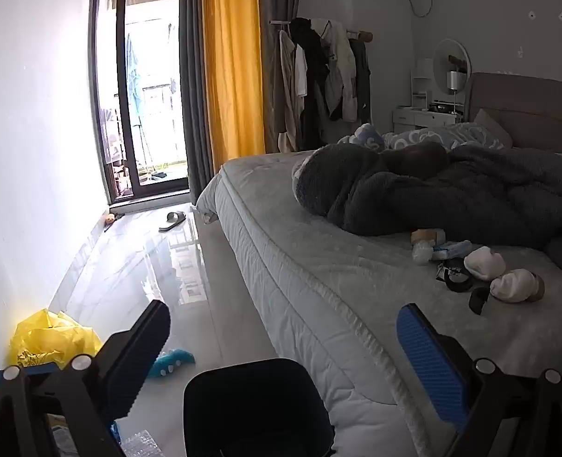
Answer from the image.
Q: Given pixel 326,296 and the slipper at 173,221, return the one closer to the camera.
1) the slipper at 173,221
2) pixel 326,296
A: 2)
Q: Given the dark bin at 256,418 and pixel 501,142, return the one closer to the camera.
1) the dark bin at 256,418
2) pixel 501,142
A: 1)
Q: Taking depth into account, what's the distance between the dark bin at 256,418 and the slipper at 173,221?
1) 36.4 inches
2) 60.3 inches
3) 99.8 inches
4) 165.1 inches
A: 2)
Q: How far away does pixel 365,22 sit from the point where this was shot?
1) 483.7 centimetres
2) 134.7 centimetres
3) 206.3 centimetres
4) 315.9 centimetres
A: 3)
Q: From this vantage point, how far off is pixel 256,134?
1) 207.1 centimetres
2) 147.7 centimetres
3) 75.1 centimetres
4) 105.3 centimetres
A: 1)
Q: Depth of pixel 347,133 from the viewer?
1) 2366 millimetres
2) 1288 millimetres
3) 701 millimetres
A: 1)
